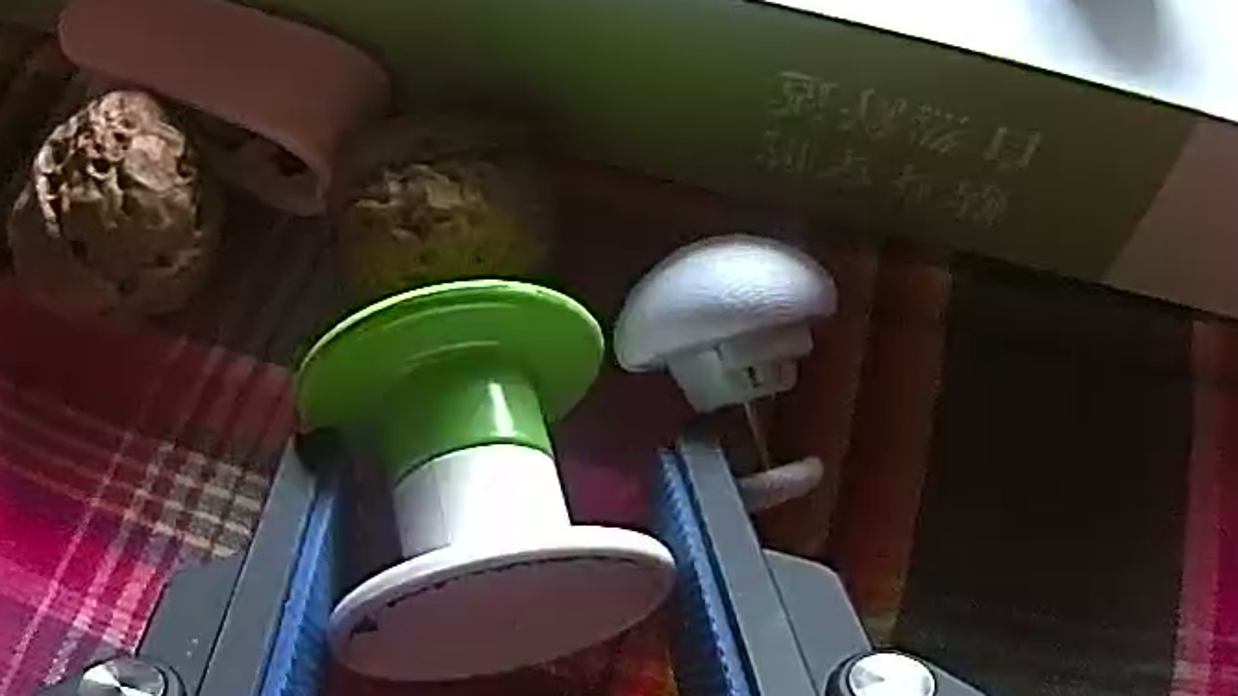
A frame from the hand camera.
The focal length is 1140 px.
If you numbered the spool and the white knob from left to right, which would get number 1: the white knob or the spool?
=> The spool.
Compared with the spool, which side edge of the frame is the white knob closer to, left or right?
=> Right.
